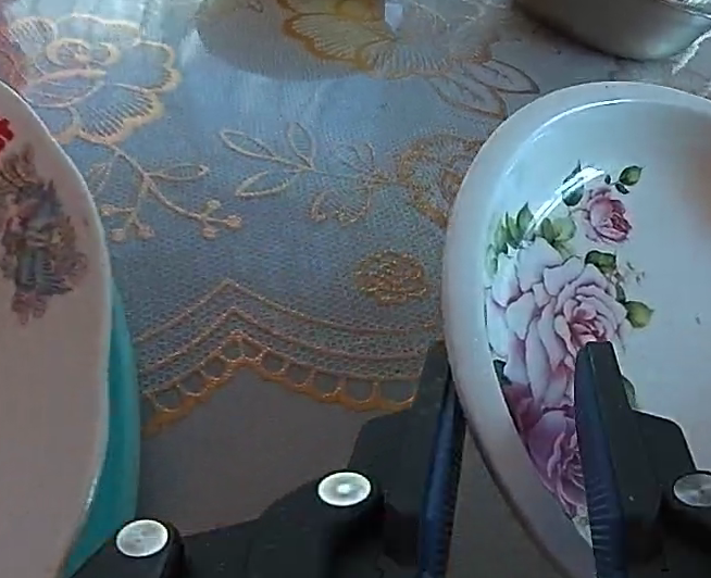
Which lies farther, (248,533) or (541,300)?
(541,300)

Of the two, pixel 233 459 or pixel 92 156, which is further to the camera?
pixel 92 156

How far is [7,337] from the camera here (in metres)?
0.119

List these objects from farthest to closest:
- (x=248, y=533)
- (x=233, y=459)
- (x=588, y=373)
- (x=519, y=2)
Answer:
(x=519, y=2), (x=233, y=459), (x=588, y=373), (x=248, y=533)

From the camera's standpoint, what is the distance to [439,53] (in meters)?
0.290

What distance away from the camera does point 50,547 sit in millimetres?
92

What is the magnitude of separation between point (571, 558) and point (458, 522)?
59mm

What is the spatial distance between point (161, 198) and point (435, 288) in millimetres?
87

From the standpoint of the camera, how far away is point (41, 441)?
0.105m

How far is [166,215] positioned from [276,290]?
0.138ft

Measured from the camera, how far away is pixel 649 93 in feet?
0.532

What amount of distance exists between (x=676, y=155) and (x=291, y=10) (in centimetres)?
19.3

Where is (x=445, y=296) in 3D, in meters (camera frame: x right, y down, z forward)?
(0.016, 0.001, 0.117)

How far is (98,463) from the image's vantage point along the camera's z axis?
103 millimetres

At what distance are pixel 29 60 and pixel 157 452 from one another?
0.166 m

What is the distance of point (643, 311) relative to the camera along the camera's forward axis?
159 millimetres

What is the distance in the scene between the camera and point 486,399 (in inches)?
4.14

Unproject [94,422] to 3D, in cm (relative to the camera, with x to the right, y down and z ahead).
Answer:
(-4.6, 2.4, 10.8)

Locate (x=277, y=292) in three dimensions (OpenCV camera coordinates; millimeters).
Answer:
(-22, 1, 184)

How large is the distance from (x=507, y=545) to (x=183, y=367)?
0.088 metres

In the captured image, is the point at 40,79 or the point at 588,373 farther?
the point at 40,79

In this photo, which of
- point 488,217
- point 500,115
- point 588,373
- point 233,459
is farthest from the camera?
point 500,115

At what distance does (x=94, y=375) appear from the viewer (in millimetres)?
113
